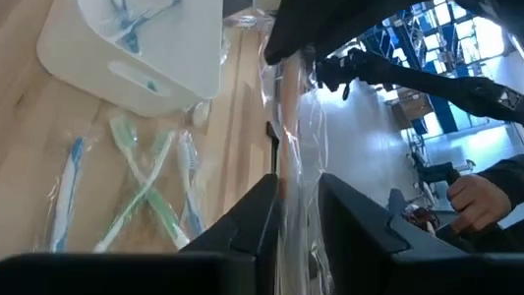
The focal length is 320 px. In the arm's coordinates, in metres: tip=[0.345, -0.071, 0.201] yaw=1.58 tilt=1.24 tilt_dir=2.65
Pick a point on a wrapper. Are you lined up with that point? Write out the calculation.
Wrapper: pixel (294, 144)
Where the gripper would land if lowered vertically: (30, 266)
Error right in the image ≈ -0.003 m
Error up in the image ≈ 0.014 m
Image right, in the arm's axes = (cos(yaw), sin(yaw)) = (cos(1.58), sin(1.58)) = (-0.009, 1.000)
Image up, in the arm's axes = (-sin(yaw), cos(yaw)) = (-1.000, -0.009)
Move = error right × image right + error up × image up = -0.003 × (-0.009, 1.000) + 0.014 × (-1.000, -0.009) = (-0.014, -0.003) m
Target = tip + move = (0.345, -0.071) + (-0.014, -0.003) = (0.331, -0.074) m
Length of the move = √((-0.014)² + (-0.003)²) = 0.014 m
Lined up (within 0.02 m)? 0.014 < 0.02, so yes
